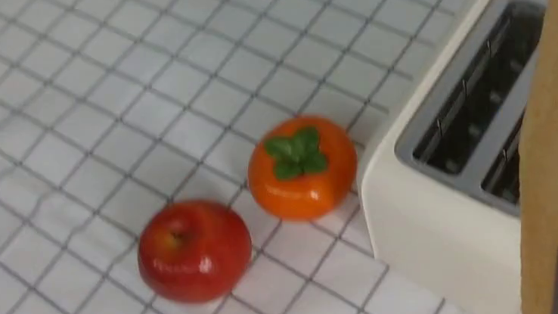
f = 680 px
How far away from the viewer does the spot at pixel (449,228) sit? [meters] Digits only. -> 0.363
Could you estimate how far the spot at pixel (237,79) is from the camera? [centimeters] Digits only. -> 63.2
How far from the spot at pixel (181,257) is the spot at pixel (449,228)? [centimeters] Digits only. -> 19.8
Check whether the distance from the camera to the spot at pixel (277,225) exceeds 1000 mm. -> no
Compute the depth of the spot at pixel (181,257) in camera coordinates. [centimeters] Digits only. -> 48.1
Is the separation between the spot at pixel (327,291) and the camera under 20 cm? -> no
